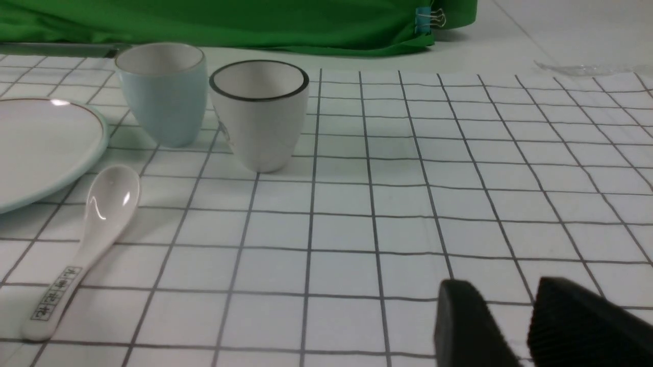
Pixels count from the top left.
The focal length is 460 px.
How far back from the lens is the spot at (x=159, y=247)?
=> 12.7 inches.
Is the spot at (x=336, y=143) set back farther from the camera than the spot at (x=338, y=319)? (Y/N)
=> Y.
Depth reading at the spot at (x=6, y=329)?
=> 10.5 inches.
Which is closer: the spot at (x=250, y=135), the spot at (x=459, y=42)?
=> The spot at (x=250, y=135).
